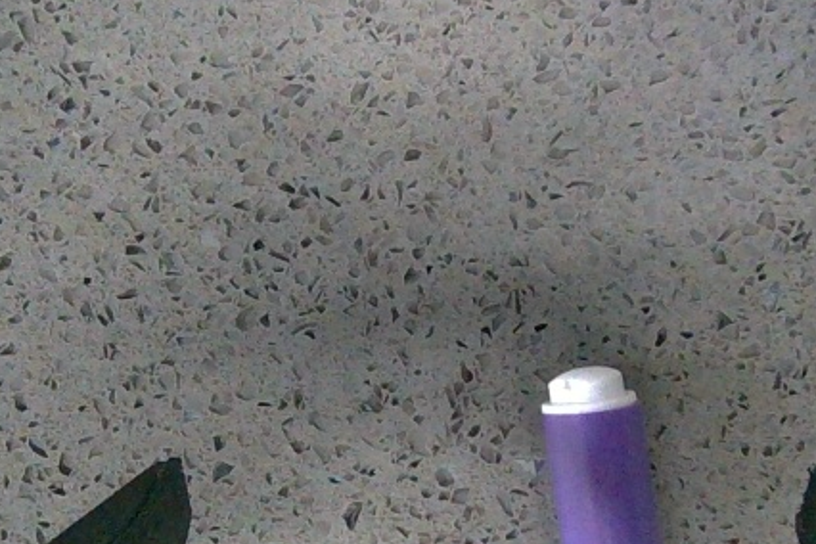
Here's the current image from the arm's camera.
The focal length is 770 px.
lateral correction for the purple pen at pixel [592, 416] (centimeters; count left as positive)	-1.7
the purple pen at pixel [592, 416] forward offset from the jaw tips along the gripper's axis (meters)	0.017
